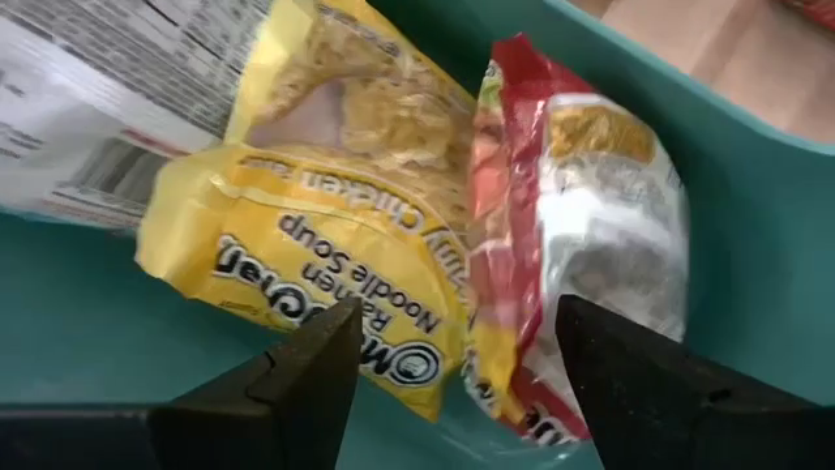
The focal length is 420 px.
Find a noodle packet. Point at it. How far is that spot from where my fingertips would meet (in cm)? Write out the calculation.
Where the fingertips would meet: pixel (460, 312), depth ≈ 11.0 cm
Noodle packet: pixel (305, 217), depth ≈ 14.6 cm
Ahead = object depth - fingertip depth = 14.6 - 11.0 = 3.6 cm
Right of the fingertips ≈ -5.0 cm
Down from the fingertips ≈ -2.6 cm
Total distance = sqrt(ahead^2 + right^2 + down^2) = sqrt(3.6^2 + (-5.0)^2 + (-2.6)^2) = 6.7 cm
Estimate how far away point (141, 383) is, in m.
0.18
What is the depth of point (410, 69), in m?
0.14
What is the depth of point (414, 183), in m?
0.15
